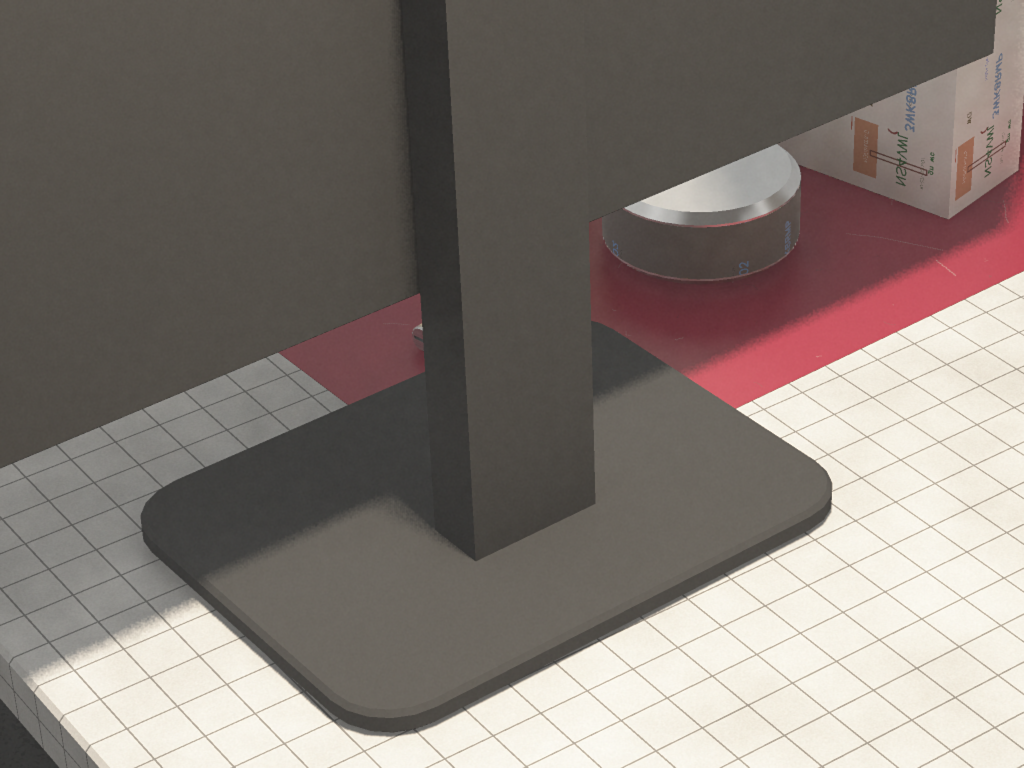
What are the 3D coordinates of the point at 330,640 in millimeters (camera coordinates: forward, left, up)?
(970, 63, -89)

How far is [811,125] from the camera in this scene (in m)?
1.056

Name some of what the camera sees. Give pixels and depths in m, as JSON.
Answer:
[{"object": "can", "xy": [713, 223], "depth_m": 1.157}]

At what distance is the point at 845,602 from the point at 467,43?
0.818ft

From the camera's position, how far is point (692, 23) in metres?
0.994

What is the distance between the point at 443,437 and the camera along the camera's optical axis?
99.1cm

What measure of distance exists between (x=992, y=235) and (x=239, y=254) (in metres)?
0.415

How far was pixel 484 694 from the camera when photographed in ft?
3.130

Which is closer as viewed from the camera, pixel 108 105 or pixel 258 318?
pixel 108 105

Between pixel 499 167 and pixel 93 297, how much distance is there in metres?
0.143

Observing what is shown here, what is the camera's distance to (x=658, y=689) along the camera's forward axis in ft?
3.143

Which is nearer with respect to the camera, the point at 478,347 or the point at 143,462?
the point at 478,347

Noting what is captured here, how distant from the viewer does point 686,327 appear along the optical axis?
115.0 cm

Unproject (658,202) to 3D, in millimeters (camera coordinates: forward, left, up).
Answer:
(1166, -61, 76)

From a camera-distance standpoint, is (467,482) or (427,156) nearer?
(427,156)

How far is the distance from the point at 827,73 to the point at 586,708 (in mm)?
264

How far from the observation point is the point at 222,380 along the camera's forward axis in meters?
1.130

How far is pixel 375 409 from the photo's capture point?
1.089 metres
